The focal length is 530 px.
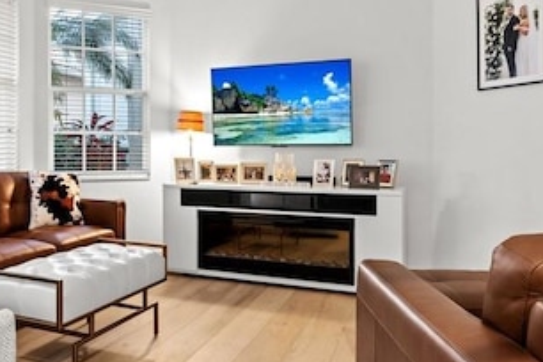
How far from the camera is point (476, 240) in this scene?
413cm

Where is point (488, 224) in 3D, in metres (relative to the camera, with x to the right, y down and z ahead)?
(1.53, 0.31, 4.02)

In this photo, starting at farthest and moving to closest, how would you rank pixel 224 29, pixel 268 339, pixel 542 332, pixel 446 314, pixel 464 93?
1. pixel 224 29
2. pixel 464 93
3. pixel 268 339
4. pixel 446 314
5. pixel 542 332

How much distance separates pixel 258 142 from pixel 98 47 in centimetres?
178

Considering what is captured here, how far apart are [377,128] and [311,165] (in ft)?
2.08

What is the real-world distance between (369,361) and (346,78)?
310 cm

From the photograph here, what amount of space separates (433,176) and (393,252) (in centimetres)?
78

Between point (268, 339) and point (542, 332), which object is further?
point (268, 339)

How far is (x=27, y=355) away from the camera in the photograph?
107 inches

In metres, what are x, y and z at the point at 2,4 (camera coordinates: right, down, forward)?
(-2.27, -1.49, 4.21)

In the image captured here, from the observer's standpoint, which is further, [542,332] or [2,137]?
[2,137]

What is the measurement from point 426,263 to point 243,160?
180 centimetres

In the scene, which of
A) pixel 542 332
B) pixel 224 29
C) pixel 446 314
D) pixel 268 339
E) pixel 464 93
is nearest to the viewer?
pixel 542 332

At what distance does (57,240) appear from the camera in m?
3.45

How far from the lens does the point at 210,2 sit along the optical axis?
5026 millimetres

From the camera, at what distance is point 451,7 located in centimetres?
432

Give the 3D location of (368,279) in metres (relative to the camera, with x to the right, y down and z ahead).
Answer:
(0.31, 0.33, 1.83)

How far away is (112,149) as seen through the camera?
16.3ft

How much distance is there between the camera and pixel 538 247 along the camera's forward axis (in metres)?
1.19

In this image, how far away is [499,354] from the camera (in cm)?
111

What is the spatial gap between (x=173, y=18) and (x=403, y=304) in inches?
171

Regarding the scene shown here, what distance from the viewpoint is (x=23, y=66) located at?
173 inches

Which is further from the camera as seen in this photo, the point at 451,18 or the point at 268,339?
the point at 451,18
